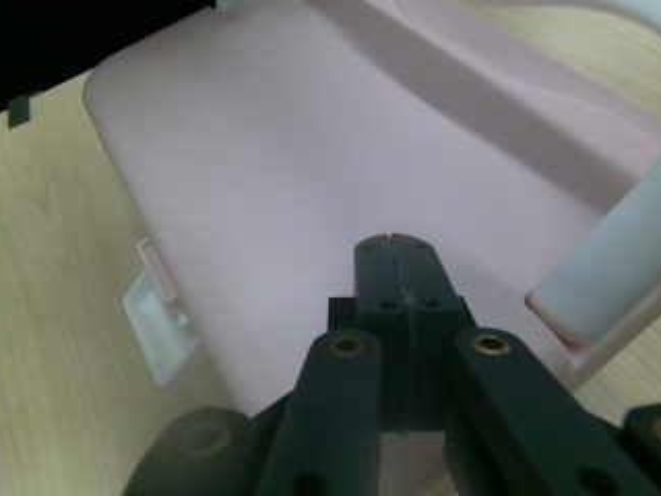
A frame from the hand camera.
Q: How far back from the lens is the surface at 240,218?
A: 13.7cm.
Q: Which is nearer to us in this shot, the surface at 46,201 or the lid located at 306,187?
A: The lid located at 306,187.
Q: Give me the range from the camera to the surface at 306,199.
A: 13.5cm.
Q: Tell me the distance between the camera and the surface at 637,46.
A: 35.7cm.
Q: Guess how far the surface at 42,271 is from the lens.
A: 33.8cm.
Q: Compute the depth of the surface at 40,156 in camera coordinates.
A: 40.9cm.
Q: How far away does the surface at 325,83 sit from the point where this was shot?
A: 17.1cm.
